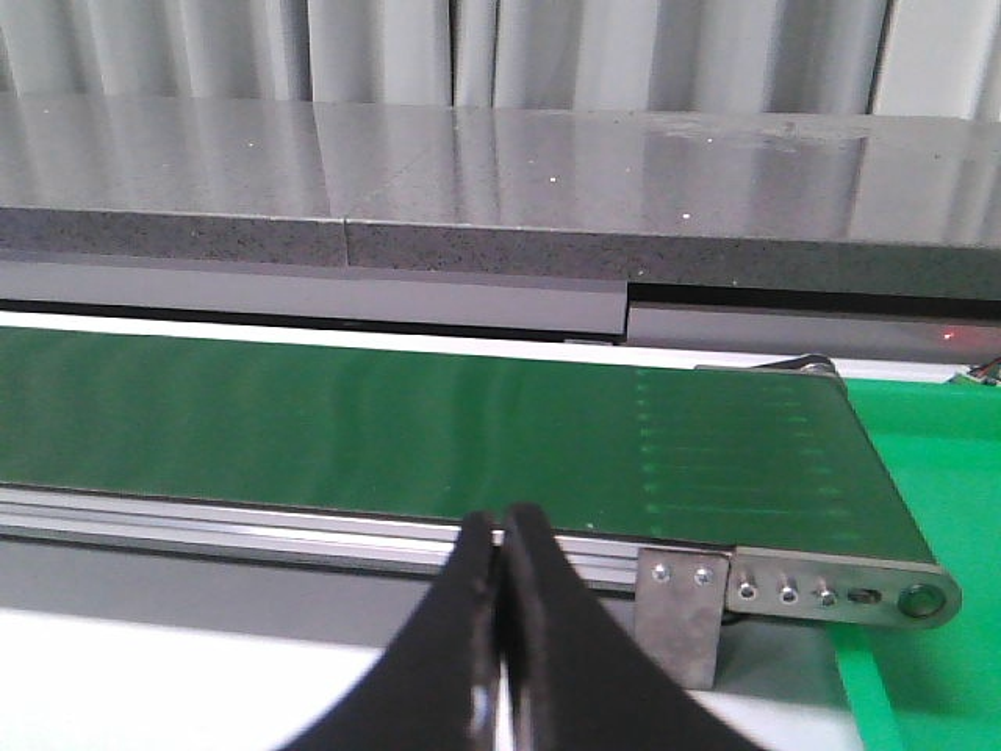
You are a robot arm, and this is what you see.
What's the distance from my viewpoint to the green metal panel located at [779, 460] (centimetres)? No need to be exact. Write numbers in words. Thirty-five centimetres.
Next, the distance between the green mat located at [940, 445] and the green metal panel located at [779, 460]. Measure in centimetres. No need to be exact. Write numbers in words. Twenty centimetres.
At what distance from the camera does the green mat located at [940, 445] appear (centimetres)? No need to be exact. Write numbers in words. Forty-eight centimetres.
